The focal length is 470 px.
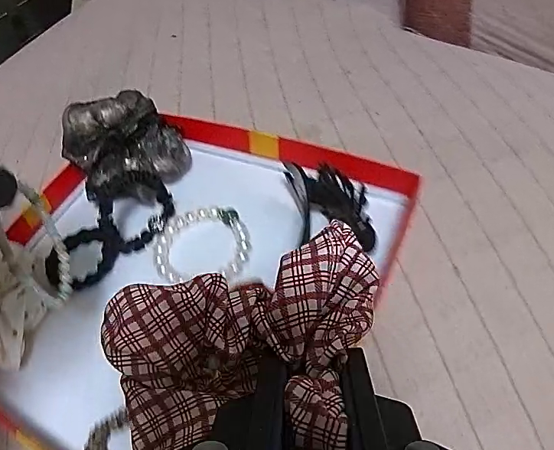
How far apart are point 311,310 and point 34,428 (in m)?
0.223

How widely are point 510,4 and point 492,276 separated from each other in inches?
14.07

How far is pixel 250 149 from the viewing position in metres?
0.369

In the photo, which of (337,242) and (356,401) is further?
(337,242)

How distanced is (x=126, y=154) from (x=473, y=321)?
0.881 feet

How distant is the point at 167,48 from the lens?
21.35 inches

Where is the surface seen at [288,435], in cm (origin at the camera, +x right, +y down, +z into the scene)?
(0.2, 4.6, 9.5)

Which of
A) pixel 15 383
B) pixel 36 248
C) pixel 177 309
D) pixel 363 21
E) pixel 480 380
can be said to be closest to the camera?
pixel 177 309

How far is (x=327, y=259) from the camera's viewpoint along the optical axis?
124 millimetres

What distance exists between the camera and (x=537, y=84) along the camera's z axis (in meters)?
0.429

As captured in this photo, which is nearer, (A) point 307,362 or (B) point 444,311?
(A) point 307,362

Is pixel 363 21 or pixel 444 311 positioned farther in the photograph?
pixel 363 21

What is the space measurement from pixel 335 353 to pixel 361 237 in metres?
0.167

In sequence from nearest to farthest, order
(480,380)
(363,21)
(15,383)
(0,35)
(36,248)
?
(480,380) → (15,383) → (36,248) → (363,21) → (0,35)

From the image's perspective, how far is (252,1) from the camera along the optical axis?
583mm

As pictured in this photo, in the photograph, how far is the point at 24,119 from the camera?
19.40 inches

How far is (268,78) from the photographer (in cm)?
46.7

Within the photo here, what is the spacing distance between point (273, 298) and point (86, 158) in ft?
0.928

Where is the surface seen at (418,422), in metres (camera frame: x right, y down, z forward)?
(0.075, 0.105, 0.228)

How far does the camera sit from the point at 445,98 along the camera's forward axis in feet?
1.370

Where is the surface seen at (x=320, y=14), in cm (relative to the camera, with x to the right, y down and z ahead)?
(5.1, -26.4, 54.5)

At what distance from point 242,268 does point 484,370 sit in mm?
163

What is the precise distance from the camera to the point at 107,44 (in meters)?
0.589
